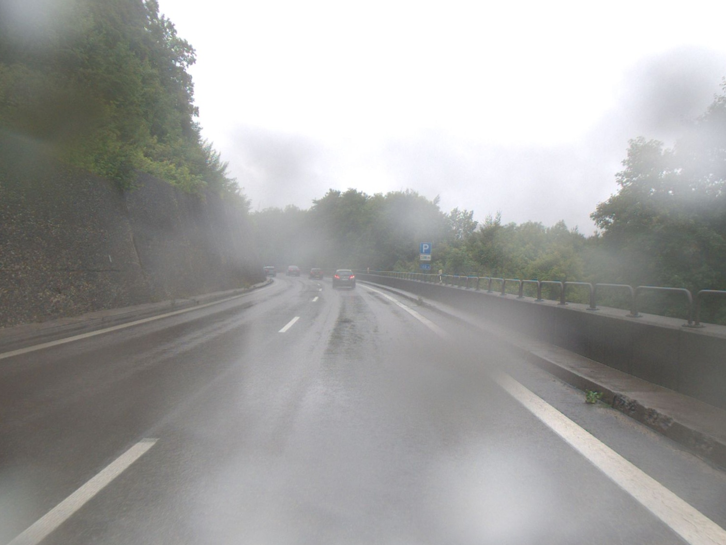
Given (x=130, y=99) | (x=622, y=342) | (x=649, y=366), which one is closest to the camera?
(x=649, y=366)

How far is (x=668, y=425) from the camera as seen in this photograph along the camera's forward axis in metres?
7.29

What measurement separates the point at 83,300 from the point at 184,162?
29.0m

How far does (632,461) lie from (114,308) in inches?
796

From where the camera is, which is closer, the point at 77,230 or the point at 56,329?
the point at 56,329

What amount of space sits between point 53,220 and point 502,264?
3481 centimetres

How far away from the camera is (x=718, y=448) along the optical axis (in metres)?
6.25

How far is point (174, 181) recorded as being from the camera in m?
39.9

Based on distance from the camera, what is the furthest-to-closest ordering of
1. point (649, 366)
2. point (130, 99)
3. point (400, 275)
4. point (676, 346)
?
point (130, 99) > point (400, 275) > point (649, 366) > point (676, 346)

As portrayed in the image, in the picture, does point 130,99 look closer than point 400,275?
No

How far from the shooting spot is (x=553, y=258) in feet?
248

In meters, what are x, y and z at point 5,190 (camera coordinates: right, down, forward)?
(-8.11, -1.78, 17.98)

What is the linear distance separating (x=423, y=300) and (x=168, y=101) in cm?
4437

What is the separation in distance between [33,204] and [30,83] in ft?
41.3

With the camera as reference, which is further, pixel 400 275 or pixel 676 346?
pixel 400 275

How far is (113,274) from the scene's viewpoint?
80.3 feet

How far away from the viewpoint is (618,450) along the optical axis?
6646 mm

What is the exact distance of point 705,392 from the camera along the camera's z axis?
26.8 ft

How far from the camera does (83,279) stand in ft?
71.2

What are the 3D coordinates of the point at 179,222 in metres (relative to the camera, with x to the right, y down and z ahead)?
(-8.69, -2.29, 37.37)

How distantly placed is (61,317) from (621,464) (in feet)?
53.7

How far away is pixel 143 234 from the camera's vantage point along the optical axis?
29598 mm

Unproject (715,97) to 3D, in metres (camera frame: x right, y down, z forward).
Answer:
(14.63, -6.90, 31.87)
